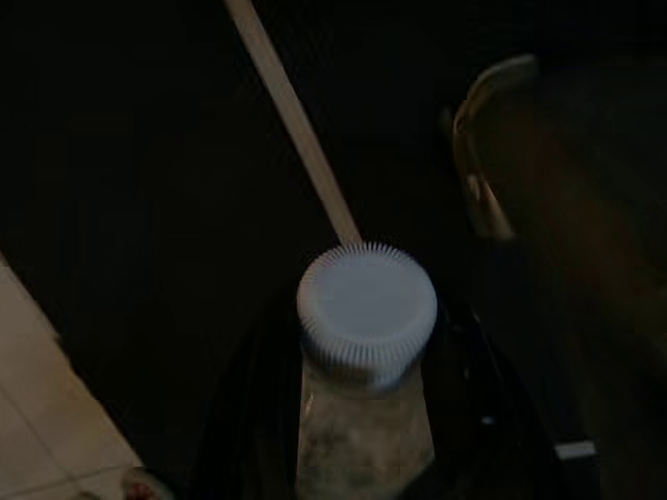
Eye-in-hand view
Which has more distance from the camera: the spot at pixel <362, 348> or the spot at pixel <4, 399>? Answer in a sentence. It's the spot at pixel <4, 399>.
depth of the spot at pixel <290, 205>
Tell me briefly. About 61.1 cm from the camera.
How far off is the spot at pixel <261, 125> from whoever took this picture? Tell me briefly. About 59.7 cm.
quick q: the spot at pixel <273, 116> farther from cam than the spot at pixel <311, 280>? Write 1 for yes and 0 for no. 1
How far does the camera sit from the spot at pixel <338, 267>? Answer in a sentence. The spot at pixel <338, 267> sits about 8.8 cm away.
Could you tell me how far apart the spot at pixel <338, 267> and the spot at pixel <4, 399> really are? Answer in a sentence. That's roughly 96.4 cm.
